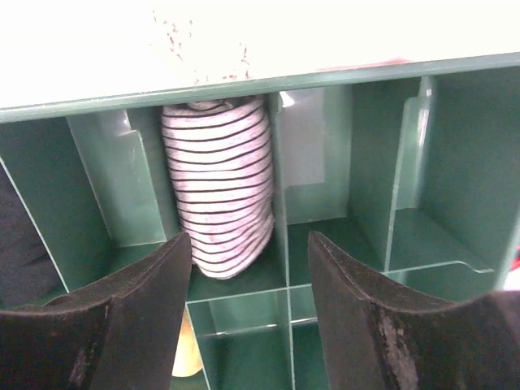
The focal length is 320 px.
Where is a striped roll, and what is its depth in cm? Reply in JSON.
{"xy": [217, 140], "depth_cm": 14.9}
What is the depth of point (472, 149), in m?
0.18
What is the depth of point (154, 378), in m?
0.10
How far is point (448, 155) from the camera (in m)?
0.21
